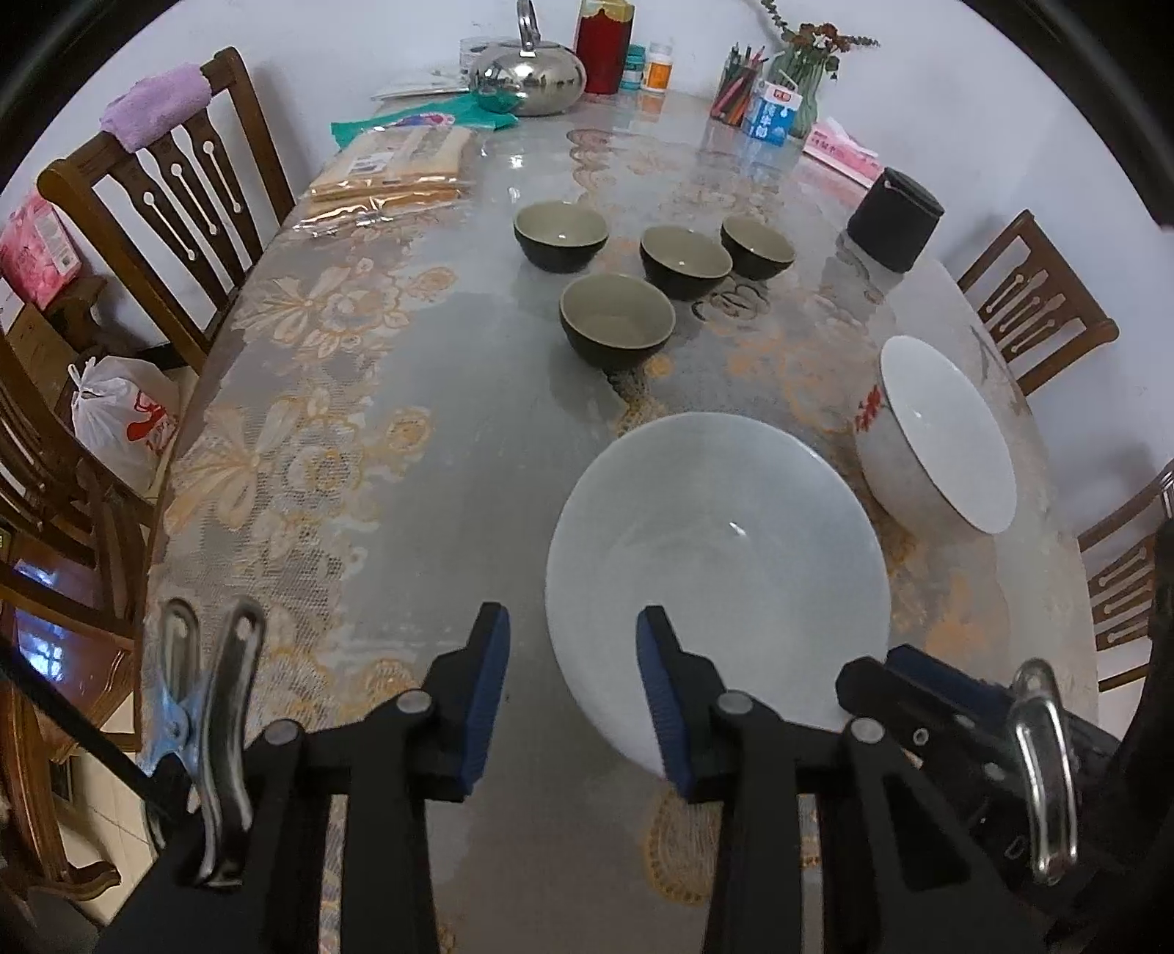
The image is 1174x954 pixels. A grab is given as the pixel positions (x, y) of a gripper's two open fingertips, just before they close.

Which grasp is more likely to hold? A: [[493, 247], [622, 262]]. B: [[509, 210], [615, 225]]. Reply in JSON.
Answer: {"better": "A", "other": "misses"}

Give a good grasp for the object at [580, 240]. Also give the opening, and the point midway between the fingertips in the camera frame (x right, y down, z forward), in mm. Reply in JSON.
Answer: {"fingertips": [[497, 247], [617, 259]], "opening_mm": 80, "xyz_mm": [-7, -165, 266]}

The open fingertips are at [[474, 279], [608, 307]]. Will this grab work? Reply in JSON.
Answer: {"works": false, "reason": "finger_hits_object"}

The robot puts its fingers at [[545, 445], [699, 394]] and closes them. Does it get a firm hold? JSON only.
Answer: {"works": false, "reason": "misses"}

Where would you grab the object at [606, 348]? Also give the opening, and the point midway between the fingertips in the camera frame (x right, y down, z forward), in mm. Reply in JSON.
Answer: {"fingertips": [[538, 322], [680, 360]], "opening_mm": 82, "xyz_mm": [23, -89, 236]}

